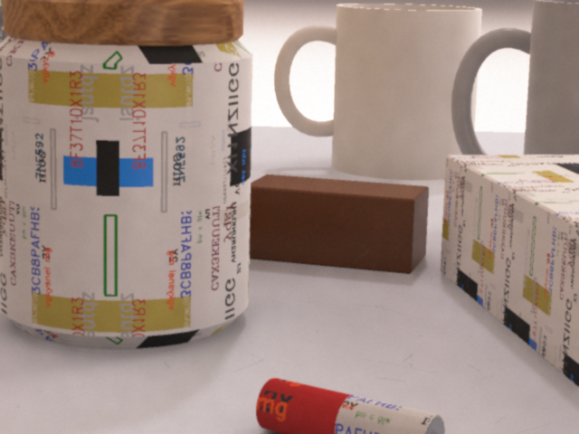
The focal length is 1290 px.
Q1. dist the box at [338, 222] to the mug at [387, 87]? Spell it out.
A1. two hundred twenty-three millimetres

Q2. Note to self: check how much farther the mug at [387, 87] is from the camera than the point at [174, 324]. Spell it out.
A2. three hundred twenty millimetres

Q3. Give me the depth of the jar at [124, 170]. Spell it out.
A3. four hundred three millimetres

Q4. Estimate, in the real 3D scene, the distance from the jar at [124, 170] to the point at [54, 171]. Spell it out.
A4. twenty-three millimetres

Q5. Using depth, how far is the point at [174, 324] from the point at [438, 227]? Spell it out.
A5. two hundred thirty-two millimetres

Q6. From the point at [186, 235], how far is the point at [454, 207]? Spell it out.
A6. one hundred thirty-nine millimetres

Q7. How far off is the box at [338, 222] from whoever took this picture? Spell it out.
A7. five hundred thirty-three millimetres

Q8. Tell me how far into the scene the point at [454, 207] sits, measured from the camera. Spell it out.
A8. five hundred twelve millimetres

